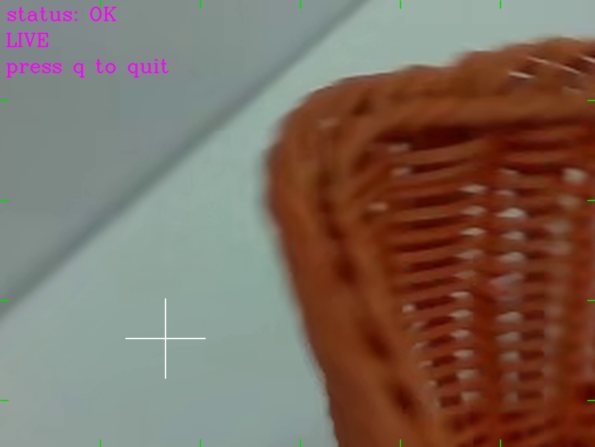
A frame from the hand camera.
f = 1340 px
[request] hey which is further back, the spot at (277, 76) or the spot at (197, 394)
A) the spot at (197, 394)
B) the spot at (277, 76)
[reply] B) the spot at (277, 76)
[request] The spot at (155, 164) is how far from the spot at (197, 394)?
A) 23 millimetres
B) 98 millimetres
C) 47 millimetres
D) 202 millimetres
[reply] B) 98 millimetres
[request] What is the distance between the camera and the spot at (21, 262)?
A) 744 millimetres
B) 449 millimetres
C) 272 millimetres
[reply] B) 449 millimetres
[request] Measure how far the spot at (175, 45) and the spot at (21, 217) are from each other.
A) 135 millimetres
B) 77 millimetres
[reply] B) 77 millimetres
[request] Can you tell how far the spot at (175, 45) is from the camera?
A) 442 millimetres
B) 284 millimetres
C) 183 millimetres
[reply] A) 442 millimetres
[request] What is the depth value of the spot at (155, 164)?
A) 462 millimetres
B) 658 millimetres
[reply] A) 462 millimetres
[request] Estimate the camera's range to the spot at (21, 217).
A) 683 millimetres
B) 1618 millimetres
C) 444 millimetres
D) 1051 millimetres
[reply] C) 444 millimetres
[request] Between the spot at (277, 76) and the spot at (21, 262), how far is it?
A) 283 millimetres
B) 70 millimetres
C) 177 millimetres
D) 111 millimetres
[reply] D) 111 millimetres
